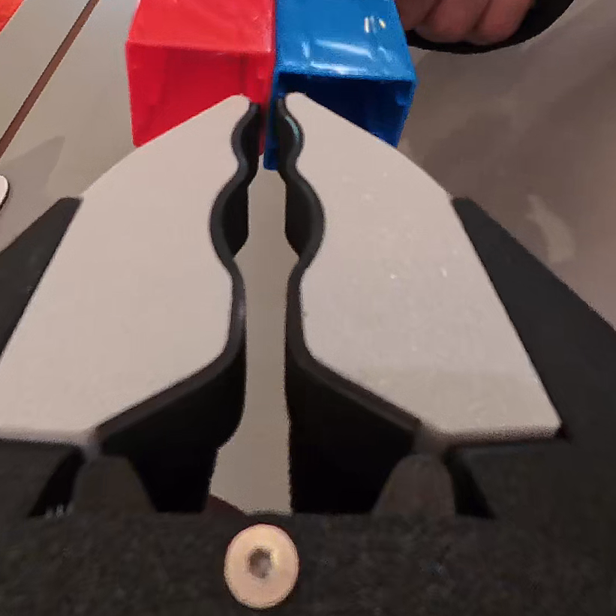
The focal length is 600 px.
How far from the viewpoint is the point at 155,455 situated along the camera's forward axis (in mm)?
74

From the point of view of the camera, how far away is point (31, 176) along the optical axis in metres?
0.465

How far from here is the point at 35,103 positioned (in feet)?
1.722

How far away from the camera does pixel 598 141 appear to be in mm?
264

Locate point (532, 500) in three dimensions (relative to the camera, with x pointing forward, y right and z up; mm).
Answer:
(66, 21, -16)

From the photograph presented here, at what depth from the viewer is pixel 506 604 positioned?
0.056 meters

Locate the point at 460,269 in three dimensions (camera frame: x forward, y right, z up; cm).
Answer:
(8.5, 2.0, 0.7)

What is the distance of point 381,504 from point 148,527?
0.070 feet

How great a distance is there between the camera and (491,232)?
0.297ft

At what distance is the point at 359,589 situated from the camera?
56 mm

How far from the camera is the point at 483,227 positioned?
91 millimetres

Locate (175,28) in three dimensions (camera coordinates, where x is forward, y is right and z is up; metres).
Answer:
(0.118, -0.029, 0.061)

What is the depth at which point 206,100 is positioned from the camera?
13.0 cm
